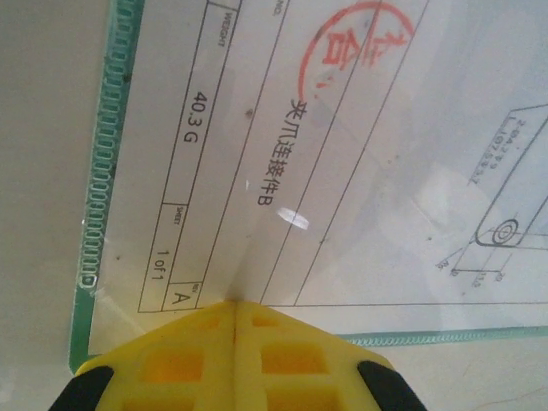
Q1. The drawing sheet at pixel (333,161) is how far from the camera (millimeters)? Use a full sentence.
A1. The drawing sheet at pixel (333,161) has a depth from the camera of 84 mm.

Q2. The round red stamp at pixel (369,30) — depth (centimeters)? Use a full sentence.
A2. The camera is separated from the round red stamp at pixel (369,30) by 7.2 cm.

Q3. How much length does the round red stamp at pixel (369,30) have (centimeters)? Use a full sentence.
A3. Based on the photo, the length of the round red stamp at pixel (369,30) is estimated at 2.2 cm.

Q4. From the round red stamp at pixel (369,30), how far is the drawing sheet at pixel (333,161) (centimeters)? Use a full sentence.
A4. A straight line from the round red stamp at pixel (369,30) to the drawing sheet at pixel (333,161) would be 2.7 cm long.

